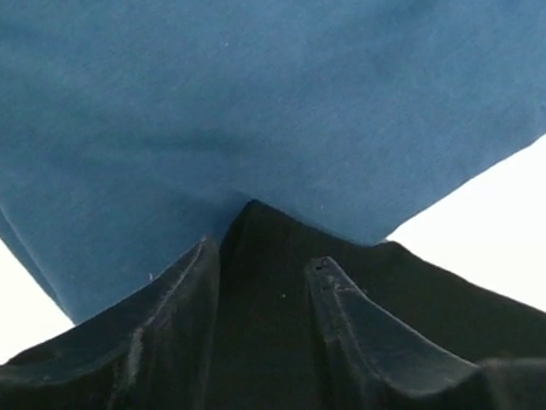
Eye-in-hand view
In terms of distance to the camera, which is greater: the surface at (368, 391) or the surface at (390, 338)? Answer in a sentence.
The more distant is the surface at (390, 338).
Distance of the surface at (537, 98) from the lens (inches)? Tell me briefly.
7.5 inches.
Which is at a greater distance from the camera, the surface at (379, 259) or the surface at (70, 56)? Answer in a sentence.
It's the surface at (379, 259).
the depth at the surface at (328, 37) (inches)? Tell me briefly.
About 7.0 inches from the camera.
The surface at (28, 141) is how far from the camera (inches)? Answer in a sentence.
I'd estimate 6.8 inches.
